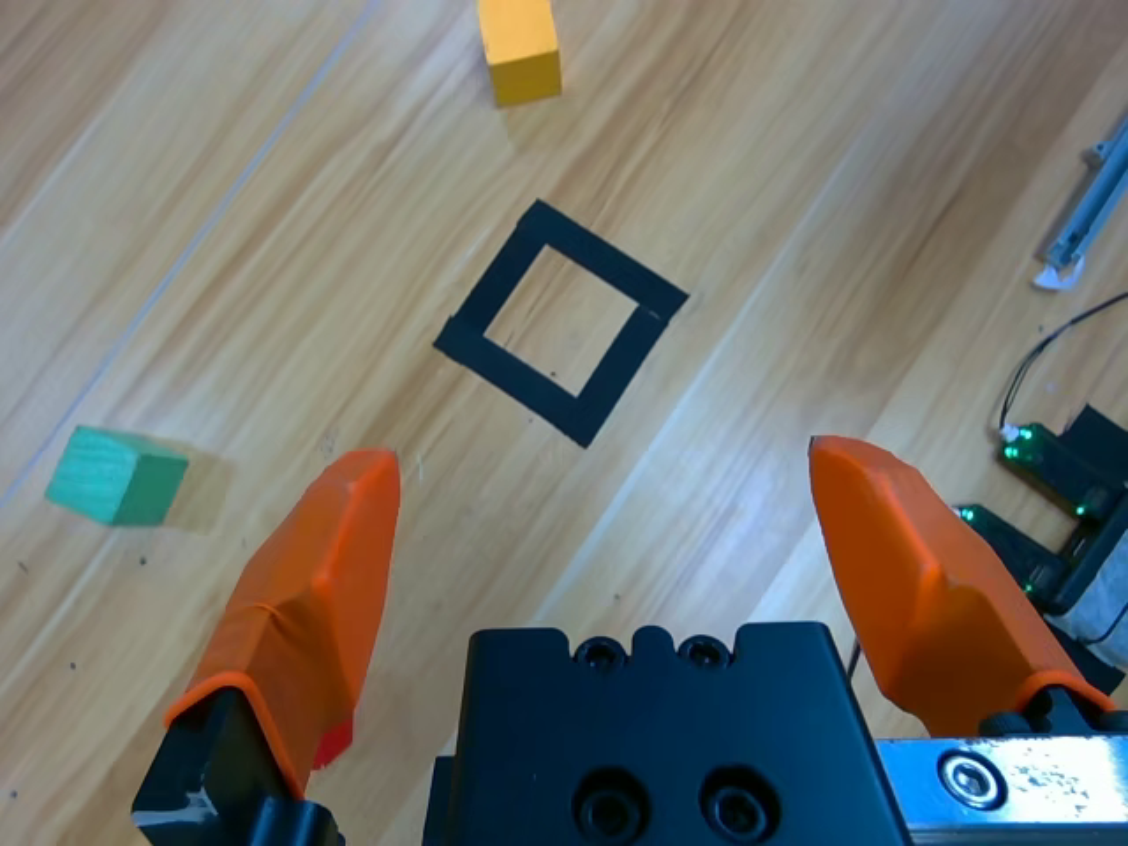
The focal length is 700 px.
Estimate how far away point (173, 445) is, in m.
0.387
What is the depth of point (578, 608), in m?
0.361
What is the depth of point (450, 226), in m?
0.393
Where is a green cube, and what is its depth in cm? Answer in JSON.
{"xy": [117, 476], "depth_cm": 34.4}
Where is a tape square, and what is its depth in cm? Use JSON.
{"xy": [489, 275], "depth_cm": 38.8}
